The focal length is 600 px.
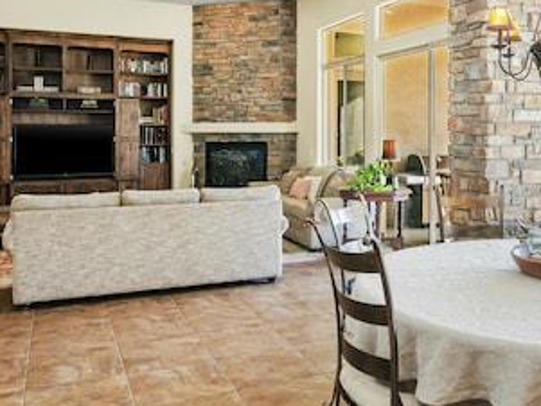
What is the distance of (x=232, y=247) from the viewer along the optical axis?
16.7 feet

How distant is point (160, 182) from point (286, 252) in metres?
3.53

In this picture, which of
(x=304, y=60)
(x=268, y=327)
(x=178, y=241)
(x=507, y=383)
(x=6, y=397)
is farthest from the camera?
(x=304, y=60)

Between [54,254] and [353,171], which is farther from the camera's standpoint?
[353,171]

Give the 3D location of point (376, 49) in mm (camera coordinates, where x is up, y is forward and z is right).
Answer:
(1842, 6946, 1276)

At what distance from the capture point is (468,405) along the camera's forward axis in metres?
1.83

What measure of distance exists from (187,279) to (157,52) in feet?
17.8

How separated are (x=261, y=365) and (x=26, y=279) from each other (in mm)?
2135

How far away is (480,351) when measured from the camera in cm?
167

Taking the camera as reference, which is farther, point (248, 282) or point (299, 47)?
point (299, 47)

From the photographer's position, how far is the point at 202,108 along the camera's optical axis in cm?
942

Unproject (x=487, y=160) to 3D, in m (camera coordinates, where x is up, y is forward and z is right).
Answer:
(0.31, 4.16, 1.58)

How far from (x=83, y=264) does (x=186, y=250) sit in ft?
2.51

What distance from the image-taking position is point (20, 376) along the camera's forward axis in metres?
3.47

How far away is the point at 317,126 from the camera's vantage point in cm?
862

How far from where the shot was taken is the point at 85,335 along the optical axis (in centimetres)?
414

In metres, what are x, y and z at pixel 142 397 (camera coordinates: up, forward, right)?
(-0.96, 3.12, -0.61)

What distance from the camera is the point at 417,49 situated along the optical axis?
20.8 ft

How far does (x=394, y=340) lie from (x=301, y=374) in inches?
63.0

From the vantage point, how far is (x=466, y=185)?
173 inches

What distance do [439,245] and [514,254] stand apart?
20.7 inches

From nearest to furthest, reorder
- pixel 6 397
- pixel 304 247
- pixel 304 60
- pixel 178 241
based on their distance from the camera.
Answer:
1. pixel 6 397
2. pixel 178 241
3. pixel 304 247
4. pixel 304 60

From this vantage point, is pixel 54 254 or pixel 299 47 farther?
pixel 299 47
